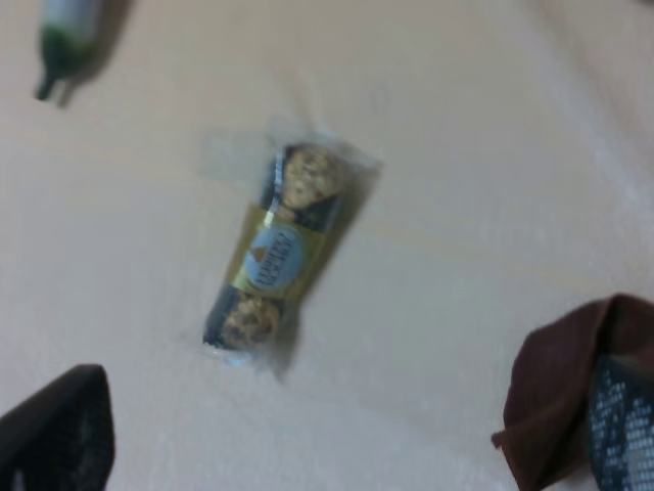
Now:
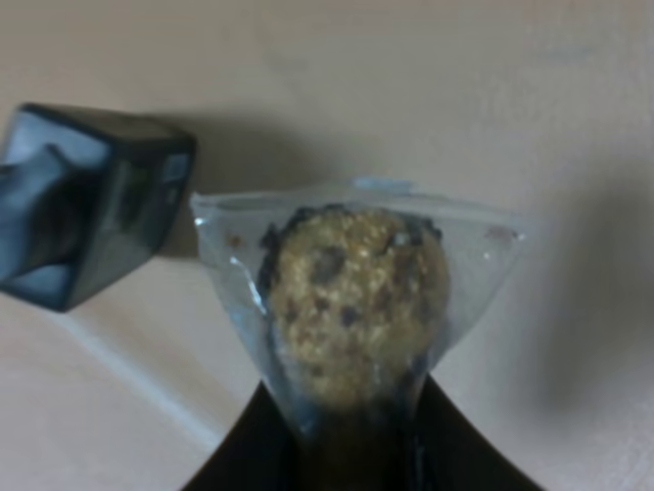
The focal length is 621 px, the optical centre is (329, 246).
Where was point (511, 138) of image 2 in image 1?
out of view
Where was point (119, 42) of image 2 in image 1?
out of view
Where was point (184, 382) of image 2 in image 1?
[617, 122]
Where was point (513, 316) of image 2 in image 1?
out of view
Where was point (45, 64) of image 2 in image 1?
out of view
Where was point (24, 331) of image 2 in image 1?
[473, 42]
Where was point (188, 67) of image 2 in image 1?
out of view
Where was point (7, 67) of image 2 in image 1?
out of view
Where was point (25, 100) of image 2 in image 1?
out of view
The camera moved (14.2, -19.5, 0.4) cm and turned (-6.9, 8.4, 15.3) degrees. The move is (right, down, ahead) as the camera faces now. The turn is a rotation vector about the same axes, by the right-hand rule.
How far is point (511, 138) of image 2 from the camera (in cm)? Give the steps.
Same point in image 1: out of view, so can't triangulate
Depth by eye ≈ 28.4 cm
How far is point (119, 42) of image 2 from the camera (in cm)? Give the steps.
Same point in image 1: out of view, so can't triangulate
Depth by eye ≈ 28.2 cm
